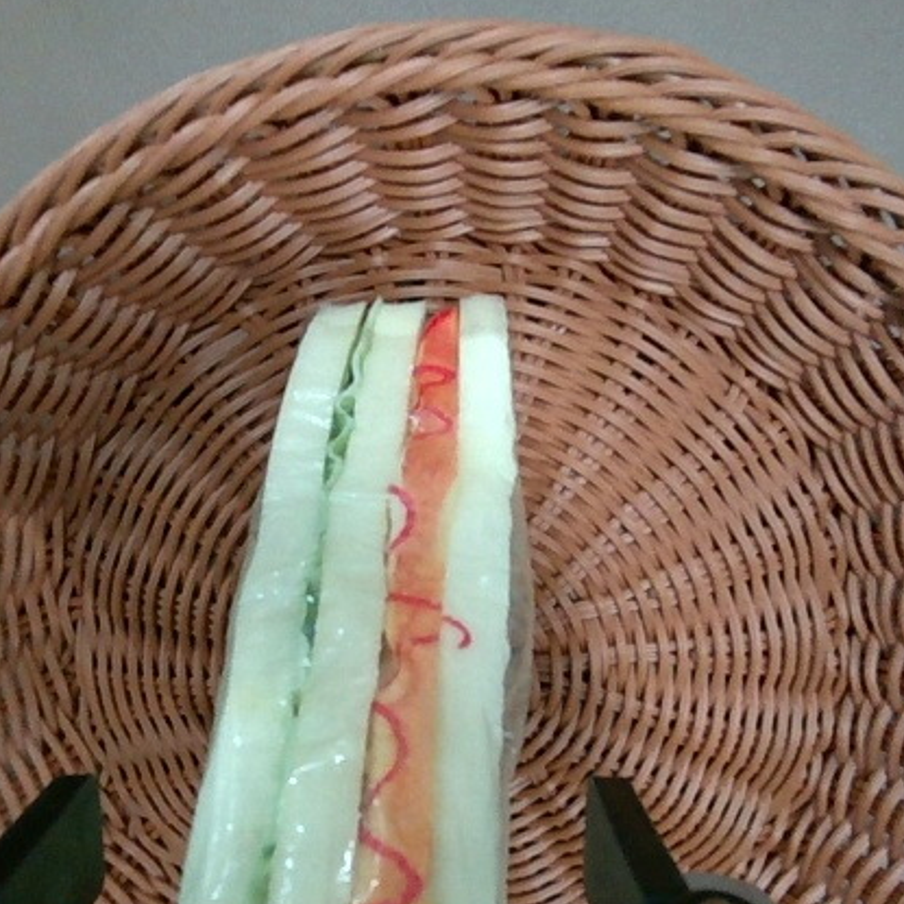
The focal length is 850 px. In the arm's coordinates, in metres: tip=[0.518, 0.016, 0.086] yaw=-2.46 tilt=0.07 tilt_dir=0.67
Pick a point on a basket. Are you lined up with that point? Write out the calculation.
Basket: at (754, 534)
Spot straight below the gripper: (350, 791)
Error right in the image ~ 0.098 m
Error up in the image ~ 0.038 m
Image right, in the arm's axes = (cos(yaw), sin(yaw)) = (cos(-2.46), sin(-2.46)) = (-0.777, -0.630)
Image up, in the arm's axes = (-sin(yaw), cos(yaw)) = (0.630, -0.777)
Move = error right * image right + error up * image up = 0.098 * (-0.777, -0.630) + 0.038 * (0.630, -0.777) = (-0.052, -0.091) m
Goal = tip + move = (0.518, 0.016) + (-0.052, -0.091) = (0.466, -0.075) m
Distance to move = sqrt((-0.052)**2 + (-0.091)**2) = 0.105 m
Lined up (within 0.02 m)? 0.105 >= 0.02, so no
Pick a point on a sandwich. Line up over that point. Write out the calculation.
Sandwich: at (375, 682)
Spot straight below the gripper: (350, 791)
Error right in the image ~ 0.007 m
Error up in the image ~ 0.028 m
Image right, in the arm's axes = (cos(yaw), sin(yaw)) = (cos(-2.46), sin(-2.46)) = (-0.777, -0.630)
Image up, in the arm's axes = (-sin(yaw), cos(yaw)) = (0.630, -0.777)
Move = error right * image right + error up * image up = 0.007 * (-0.777, -0.630) + 0.028 * (0.630, -0.777) = (0.012, -0.026) m
Goal = tip + move = (0.518, 0.016) + (0.012, -0.026) = (0.530, -0.010) m
Distance to move = sqrt(0.012**2 + (-0.026)**2) = 0.029 m
Already lined up (within 0.02 m)? 0.029 >= 0.02, so no
